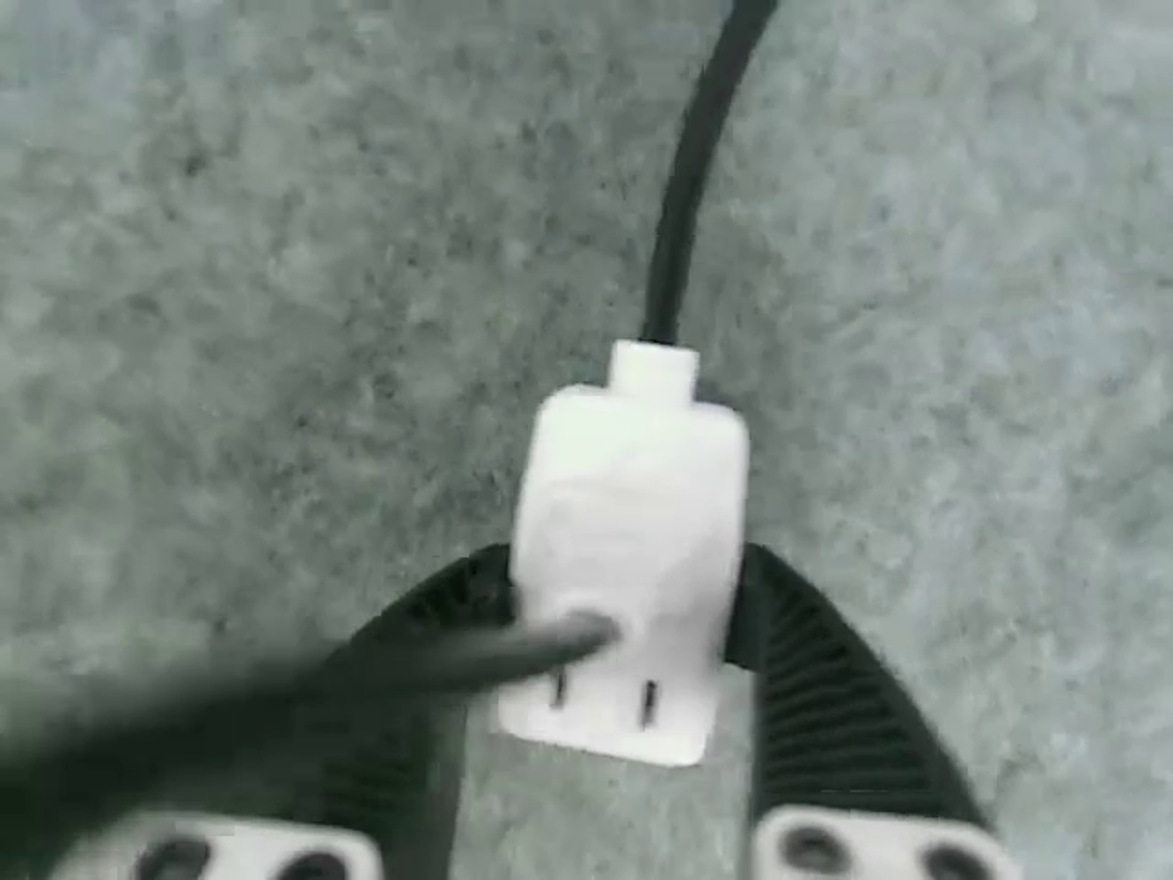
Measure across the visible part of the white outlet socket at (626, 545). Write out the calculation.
Actual span ≈ 5.8 cm
Opposite edges: (593, 750), (659, 345)
Apparent span = sqrt((659 - 593)^2 + (750 - 345)^2) = 410 px
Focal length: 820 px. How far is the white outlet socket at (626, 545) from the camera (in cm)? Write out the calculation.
Depth = focal length * actual span / apparent span = 820 * 5.8 / 410 = 11.6 cm
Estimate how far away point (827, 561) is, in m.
0.141
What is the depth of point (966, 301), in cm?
13.9
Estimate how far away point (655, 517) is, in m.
0.115
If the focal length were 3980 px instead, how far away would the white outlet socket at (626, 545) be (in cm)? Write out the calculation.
Depth = focal length * actual span / apparent span = 3980 * 5.8 / 410 = 56.3 cm
